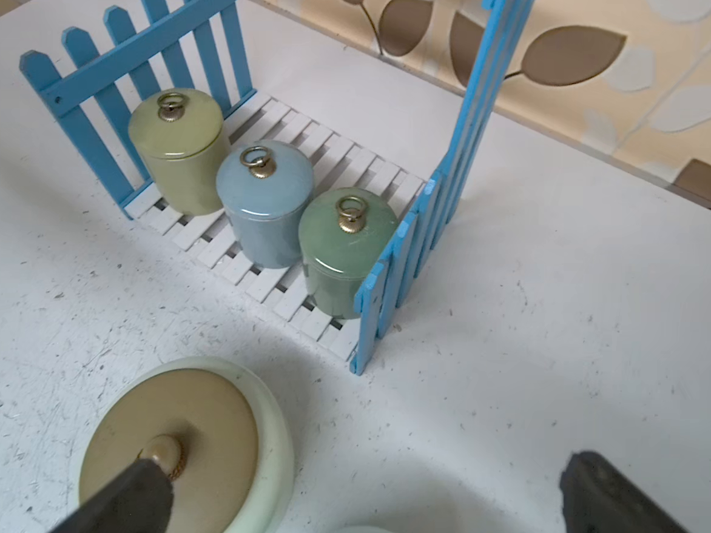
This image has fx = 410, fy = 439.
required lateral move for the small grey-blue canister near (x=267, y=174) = left
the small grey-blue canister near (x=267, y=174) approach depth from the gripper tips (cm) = 26
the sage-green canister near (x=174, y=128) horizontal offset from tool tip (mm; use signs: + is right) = -163
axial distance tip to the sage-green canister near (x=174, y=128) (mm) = 294
